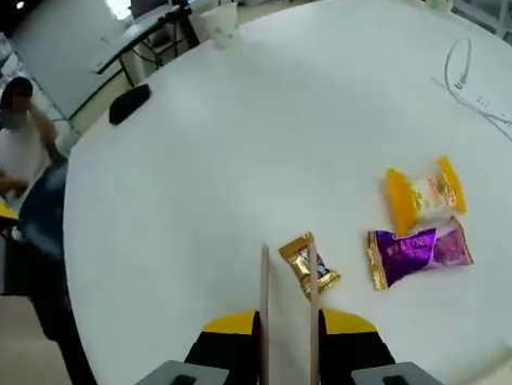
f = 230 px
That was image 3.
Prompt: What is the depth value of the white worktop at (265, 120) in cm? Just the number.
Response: 24.2

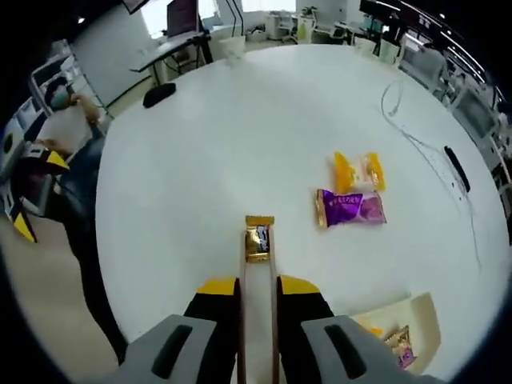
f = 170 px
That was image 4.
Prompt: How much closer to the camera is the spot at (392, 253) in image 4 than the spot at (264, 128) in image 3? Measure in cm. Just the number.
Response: 9.7

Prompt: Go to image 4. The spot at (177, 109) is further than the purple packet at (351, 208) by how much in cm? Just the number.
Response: 13.8

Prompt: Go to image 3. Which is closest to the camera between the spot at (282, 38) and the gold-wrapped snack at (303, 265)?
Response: gold-wrapped snack at (303, 265)

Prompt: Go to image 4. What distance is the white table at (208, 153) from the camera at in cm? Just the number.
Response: 22.2

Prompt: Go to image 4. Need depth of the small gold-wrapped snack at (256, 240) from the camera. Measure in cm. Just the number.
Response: 14.8

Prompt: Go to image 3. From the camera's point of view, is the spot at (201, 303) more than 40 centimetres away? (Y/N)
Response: N

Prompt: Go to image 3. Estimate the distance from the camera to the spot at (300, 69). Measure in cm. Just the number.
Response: 27.9

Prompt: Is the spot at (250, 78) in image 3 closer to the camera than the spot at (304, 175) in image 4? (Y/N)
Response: N

